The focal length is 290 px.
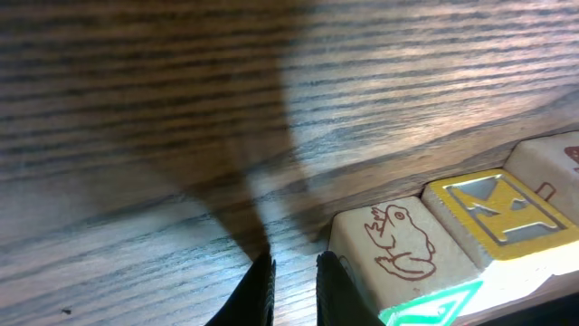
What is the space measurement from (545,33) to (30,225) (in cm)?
12.6

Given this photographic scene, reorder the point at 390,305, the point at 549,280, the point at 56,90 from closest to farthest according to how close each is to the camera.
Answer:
the point at 56,90, the point at 390,305, the point at 549,280

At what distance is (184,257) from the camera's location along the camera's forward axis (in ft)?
0.278

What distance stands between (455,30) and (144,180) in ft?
0.245

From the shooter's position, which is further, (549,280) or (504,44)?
(549,280)

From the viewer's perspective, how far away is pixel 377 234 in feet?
0.276

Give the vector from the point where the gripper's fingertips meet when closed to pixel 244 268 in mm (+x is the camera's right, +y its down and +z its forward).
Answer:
(-14, 1, 1)

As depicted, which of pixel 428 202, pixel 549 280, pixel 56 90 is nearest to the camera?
pixel 56 90

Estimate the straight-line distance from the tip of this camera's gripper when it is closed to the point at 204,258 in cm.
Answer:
2.7

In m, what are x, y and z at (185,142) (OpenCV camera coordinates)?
(-0.022, -0.004, 0.062)

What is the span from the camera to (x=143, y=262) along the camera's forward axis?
81 mm

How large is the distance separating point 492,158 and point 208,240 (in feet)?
0.303

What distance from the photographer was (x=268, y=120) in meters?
0.064

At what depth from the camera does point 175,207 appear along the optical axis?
0.237 feet

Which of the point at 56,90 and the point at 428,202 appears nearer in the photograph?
the point at 56,90

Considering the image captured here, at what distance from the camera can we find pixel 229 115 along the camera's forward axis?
0.060 metres

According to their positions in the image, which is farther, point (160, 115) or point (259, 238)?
point (259, 238)

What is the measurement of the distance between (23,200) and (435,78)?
9.4 cm

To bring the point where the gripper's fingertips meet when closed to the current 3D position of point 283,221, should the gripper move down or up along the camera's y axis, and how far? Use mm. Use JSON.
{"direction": "up", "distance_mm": 17}

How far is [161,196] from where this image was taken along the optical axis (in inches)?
2.70

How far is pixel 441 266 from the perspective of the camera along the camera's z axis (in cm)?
7.6

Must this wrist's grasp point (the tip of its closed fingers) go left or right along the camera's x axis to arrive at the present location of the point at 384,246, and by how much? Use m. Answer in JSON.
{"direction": "right", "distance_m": 0.027}

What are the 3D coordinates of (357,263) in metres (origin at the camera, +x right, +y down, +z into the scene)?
(0.018, 0.027, 0.079)

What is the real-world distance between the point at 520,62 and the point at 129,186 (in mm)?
98

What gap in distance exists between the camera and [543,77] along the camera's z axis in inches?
3.04

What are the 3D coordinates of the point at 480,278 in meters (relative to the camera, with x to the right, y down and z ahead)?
(0.049, 0.029, 0.074)
